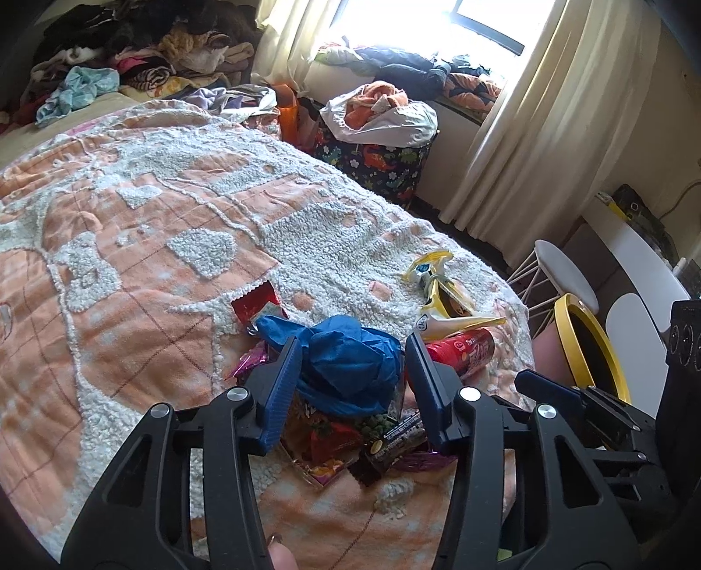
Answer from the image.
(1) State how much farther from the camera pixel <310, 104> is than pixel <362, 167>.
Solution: Depth difference is 31.8 centimeters.
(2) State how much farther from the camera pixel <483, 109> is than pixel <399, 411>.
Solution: Depth difference is 89.4 centimeters.
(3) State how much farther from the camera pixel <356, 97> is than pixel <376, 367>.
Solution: Depth difference is 83.6 centimeters.
